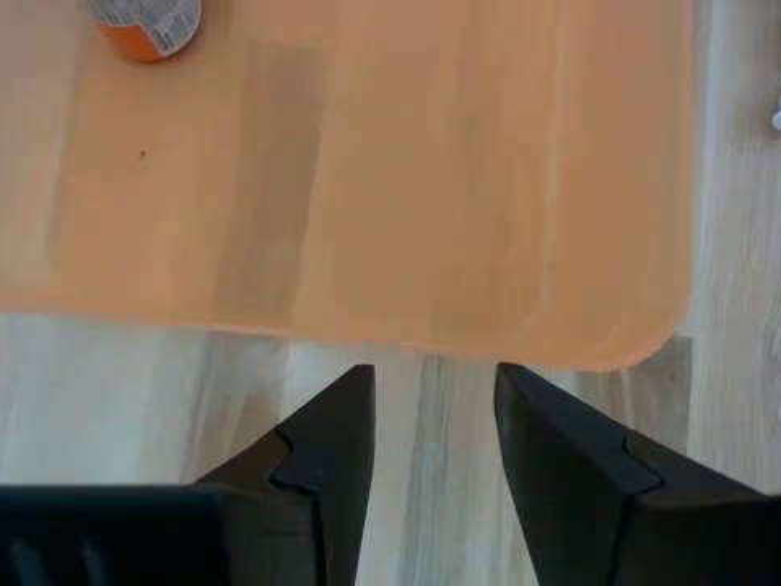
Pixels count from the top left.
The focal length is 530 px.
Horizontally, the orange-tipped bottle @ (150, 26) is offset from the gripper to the left.
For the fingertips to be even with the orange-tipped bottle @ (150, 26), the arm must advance 8.4 centimeters.
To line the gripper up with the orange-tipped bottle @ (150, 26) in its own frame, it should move 8.5 centimeters left and 7.9 centimeters up.
